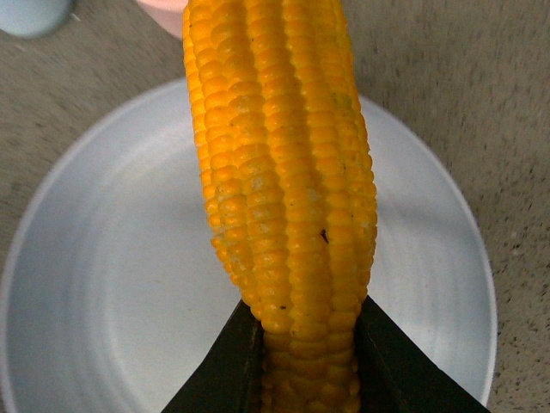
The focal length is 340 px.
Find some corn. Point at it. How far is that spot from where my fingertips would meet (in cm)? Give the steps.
Where the fingertips would meet: pixel (302, 287), depth ≈ 10.0 cm
Corn: pixel (289, 189), depth ≈ 7.6 cm
Ahead = object depth - fingertip depth = 7.6 - 10.0 = -2.4 cm
Right of the fingertips ≈ -0.5 cm
Down from the fingertips ≈ -2.7 cm
Straight-line distance = sqrt(ahead^2 + right^2 + down^2) = sqrt((-2.4)^2 + (-0.5)^2 + (-2.7)^2) = 3.6 cm
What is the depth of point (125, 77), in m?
0.219
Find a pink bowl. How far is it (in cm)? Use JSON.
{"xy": [168, 17], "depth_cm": 18.6}
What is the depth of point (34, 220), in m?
0.165
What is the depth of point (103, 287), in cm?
18.1
